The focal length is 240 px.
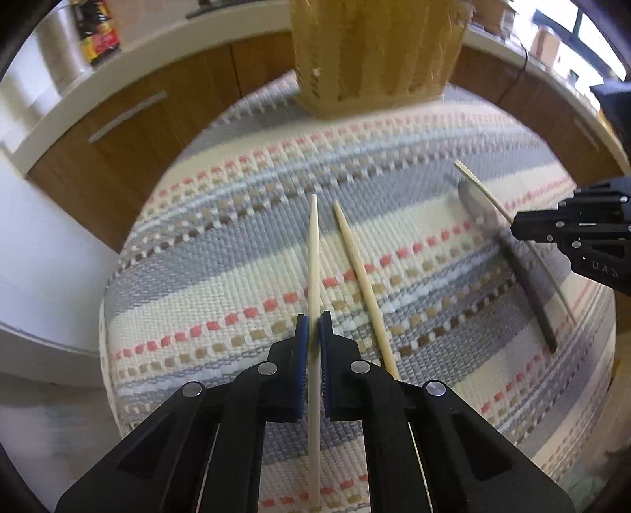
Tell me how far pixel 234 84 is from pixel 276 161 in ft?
0.743

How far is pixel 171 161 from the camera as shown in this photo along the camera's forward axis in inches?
13.35

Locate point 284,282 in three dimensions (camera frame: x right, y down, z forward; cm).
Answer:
(-1.9, 1.3, 14.6)

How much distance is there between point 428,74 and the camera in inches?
7.06

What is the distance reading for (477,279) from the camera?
0.472ft

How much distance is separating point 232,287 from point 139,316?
0.079m

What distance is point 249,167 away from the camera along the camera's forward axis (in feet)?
0.596

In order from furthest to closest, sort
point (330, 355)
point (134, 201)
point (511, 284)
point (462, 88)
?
point (462, 88) → point (134, 201) → point (511, 284) → point (330, 355)

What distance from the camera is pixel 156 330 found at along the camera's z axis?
135mm

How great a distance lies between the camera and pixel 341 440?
110mm

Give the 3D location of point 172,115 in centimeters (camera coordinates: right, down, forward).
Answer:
(-21.6, -22.0, 26.8)

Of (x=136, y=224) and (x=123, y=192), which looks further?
(x=123, y=192)

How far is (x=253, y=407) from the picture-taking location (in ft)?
0.177

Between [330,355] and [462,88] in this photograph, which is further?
[462,88]

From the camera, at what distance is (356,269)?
14.5 centimetres

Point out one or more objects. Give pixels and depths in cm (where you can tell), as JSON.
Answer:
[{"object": "pale chopstick", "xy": [314, 253], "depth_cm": 14.8}, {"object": "beige slotted utensil holder", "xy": [375, 51]}, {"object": "striped mat", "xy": [237, 253], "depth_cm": 15.4}, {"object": "spoon", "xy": [479, 209], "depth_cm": 16.5}]

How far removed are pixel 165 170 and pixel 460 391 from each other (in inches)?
19.32
